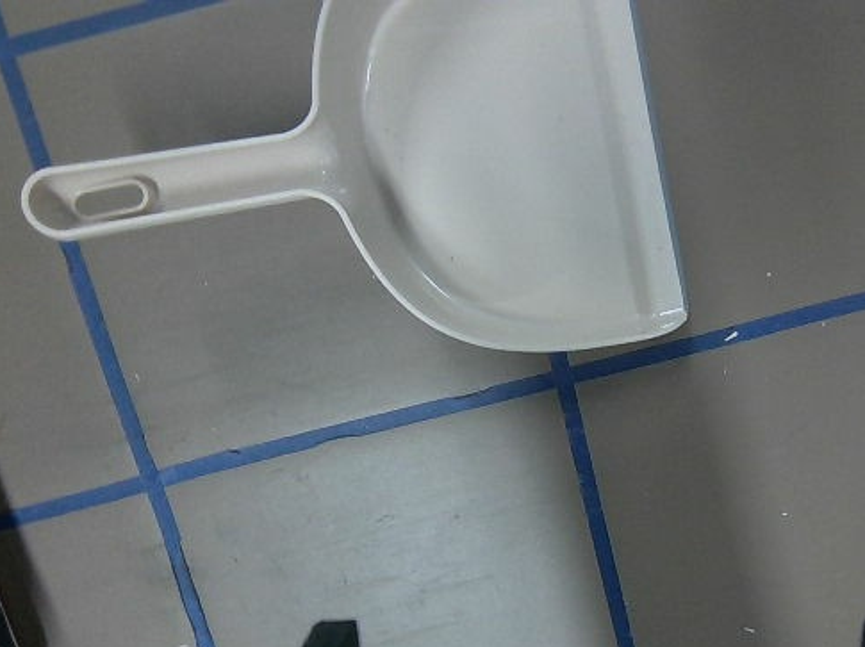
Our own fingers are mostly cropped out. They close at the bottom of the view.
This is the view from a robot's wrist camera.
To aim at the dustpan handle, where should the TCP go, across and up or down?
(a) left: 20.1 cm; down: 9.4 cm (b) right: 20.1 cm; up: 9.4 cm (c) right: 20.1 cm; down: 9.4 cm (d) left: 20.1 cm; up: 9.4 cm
d

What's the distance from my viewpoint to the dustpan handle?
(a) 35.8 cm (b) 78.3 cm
a

